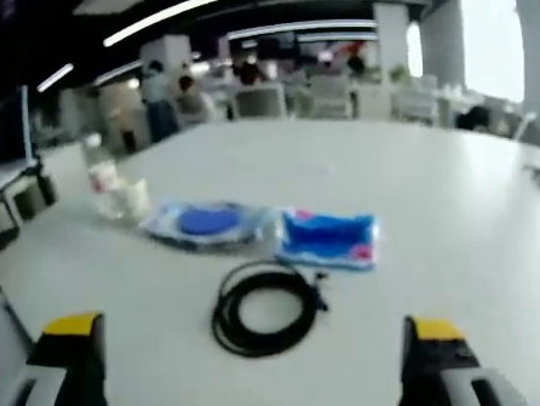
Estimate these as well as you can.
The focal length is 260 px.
### Does this frame include the cup? Return JSON.
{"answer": true}

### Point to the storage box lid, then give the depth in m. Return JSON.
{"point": null, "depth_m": null}

